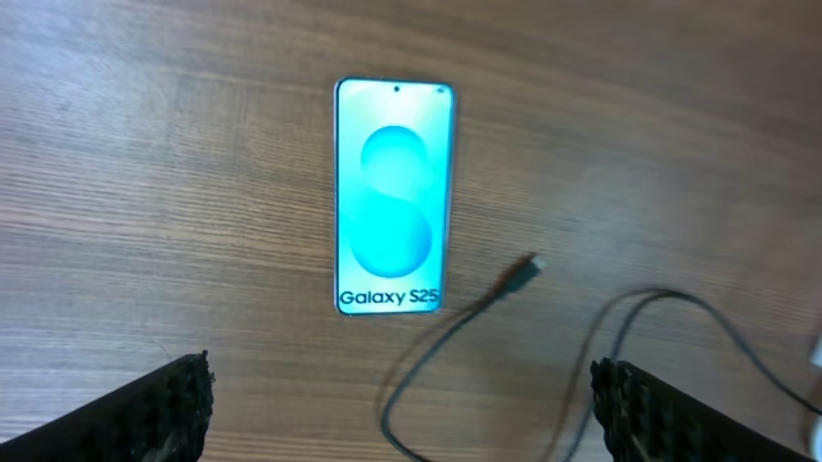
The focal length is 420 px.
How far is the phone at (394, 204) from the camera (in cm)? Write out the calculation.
Real size ≈ 14.2 cm
Endpoints: (394, 312), (395, 81)
Size in the image = sqrt((395 - 394)^2 + (312 - 81)^2) = 231 px
Distance = focal length * real size / size in the image = 420 * 14.2 / 231 = 25.8 cm
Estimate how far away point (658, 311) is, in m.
0.320
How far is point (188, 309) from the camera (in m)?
0.256
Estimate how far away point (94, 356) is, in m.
0.253
